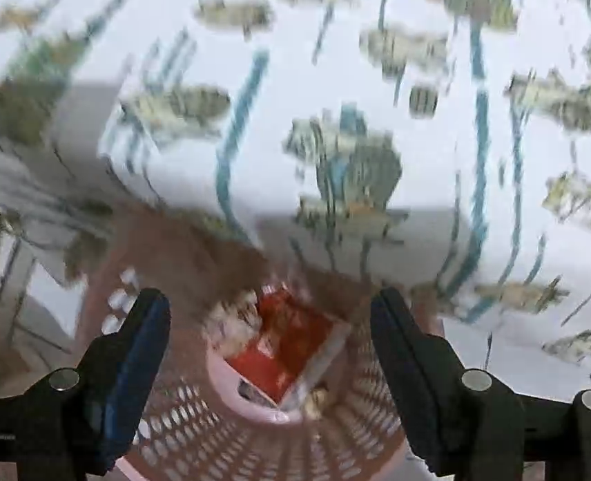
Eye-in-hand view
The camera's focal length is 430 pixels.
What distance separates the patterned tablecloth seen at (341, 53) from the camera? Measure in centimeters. Roughly 18.5 centimeters.
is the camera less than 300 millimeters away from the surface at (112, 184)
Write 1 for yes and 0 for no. 1
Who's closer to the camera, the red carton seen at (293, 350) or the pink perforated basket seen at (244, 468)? The pink perforated basket.
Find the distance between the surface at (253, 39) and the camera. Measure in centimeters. Roughly 19.0 centimeters.
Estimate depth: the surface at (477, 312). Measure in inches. Roughly 7.8 inches.
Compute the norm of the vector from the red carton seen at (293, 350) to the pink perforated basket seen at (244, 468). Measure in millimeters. Roughly 146 millimeters.
